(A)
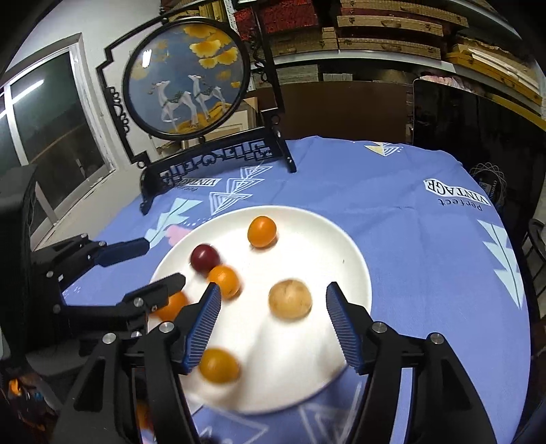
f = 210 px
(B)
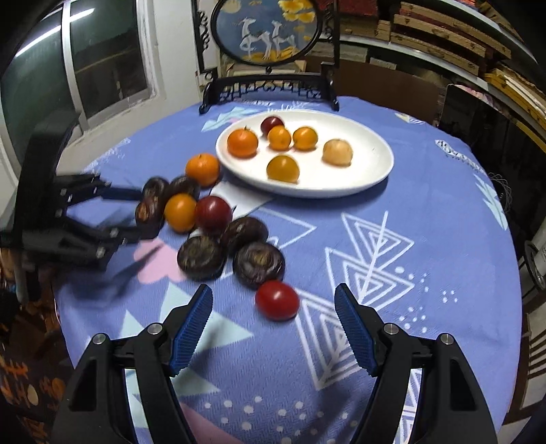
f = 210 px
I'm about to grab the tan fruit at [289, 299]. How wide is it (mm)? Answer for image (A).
42

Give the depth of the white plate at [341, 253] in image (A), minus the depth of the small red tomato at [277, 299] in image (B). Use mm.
96

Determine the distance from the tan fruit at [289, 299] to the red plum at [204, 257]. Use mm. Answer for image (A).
116

